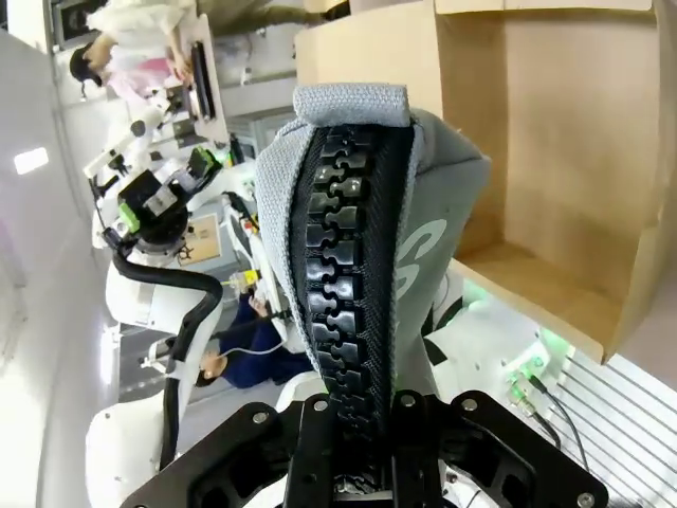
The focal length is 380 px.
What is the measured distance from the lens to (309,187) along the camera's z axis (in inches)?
3.56

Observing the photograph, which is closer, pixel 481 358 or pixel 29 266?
pixel 481 358

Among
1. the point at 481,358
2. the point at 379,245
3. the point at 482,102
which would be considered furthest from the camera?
the point at 481,358

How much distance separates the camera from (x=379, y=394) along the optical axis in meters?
0.094

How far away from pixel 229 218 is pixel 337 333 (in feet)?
8.851

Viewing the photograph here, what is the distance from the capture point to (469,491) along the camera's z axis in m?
0.660

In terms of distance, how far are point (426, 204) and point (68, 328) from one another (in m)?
3.885

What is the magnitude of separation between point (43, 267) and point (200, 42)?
2.613m

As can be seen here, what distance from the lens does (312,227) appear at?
8.4 cm

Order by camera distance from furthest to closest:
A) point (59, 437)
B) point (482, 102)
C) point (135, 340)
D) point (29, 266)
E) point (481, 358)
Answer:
point (135, 340) → point (29, 266) → point (59, 437) → point (481, 358) → point (482, 102)

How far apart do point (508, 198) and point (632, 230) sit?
137 mm

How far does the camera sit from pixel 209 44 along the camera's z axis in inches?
56.42

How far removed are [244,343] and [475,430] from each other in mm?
2439

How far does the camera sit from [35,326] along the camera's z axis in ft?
7.636

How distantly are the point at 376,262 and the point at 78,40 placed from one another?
588.0cm

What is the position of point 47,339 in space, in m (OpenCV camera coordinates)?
(-2.364, 0.622, 2.461)

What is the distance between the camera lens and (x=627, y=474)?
0.409m

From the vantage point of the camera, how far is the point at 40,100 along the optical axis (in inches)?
128.43

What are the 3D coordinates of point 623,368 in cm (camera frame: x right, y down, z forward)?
(38.4, 14.3, 40.6)

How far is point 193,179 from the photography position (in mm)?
404

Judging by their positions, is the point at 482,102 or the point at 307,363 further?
the point at 307,363

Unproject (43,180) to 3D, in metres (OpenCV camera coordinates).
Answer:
(-3.121, -0.869, 3.186)

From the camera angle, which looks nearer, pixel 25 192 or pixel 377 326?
pixel 377 326
